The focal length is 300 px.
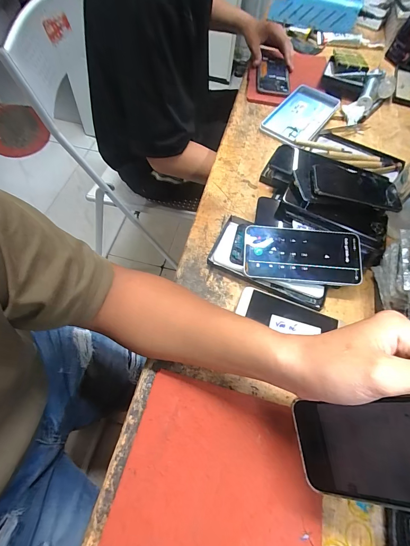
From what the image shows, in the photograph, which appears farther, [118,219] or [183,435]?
[118,219]

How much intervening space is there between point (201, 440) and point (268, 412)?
8.2 cm

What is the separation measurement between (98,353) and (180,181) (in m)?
0.434

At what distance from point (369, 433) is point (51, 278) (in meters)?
0.307

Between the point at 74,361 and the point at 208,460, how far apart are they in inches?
12.32

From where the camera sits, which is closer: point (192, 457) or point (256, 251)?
point (192, 457)

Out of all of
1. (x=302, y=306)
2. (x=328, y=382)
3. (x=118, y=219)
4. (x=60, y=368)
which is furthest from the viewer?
(x=118, y=219)

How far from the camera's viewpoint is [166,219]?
110.4cm

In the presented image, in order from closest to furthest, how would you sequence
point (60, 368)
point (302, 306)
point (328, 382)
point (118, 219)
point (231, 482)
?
point (328, 382) → point (231, 482) → point (302, 306) → point (60, 368) → point (118, 219)

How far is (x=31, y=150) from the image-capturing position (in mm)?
1358

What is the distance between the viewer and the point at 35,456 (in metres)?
0.442

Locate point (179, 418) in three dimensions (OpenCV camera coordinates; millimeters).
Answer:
(-28, 161, 327)

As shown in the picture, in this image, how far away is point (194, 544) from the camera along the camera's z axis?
0.277 m

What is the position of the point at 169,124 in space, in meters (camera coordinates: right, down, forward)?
(-0.064, -0.269, 0.534)

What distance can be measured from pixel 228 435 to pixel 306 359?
0.158 metres

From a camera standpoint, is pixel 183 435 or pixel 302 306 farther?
pixel 302 306

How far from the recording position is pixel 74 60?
1.059 meters

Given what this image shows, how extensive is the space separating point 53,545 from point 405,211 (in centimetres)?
70.6

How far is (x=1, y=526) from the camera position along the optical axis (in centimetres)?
39.3

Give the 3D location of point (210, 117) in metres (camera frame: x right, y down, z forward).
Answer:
(0.013, -0.406, 0.769)

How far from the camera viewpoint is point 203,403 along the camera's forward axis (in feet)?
1.105

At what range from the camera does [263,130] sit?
591 millimetres

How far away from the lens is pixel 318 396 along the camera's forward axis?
0.735 ft
